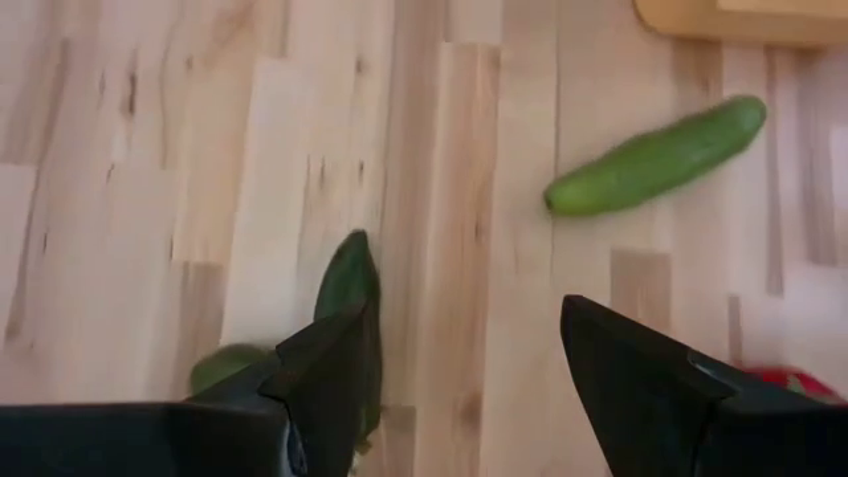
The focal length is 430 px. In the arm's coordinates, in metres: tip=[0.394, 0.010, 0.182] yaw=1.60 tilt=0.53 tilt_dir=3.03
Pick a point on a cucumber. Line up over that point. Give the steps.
Cucumber: pixel (676, 153)
Where the gripper would land: (422, 318)
Offset right in the picture ≈ 0.164 m
Offset up in the picture ≈ 0.106 m
Picture right, in the arm's axes = (cos(yaw), sin(yaw)) = (cos(1.60), sin(1.60)) = (-0.029, 1.000)
Picture up, in the arm's axes = (-sin(yaw), cos(yaw)) = (-1.000, -0.029)
Move = offset right * picture right + offset up * picture up = 0.164 * (-0.029, 1.000) + 0.106 * (-1.000, -0.029) = (-0.111, 0.161) m
Goal = tip + move = (0.394, 0.010) + (-0.111, 0.161) = (0.283, 0.171) m
Distance to move = sqrt((-0.111)^2 + 0.161^2) = 0.196 m
Already lined up (within 0.02 m)? 0.196 >= 0.02, so no
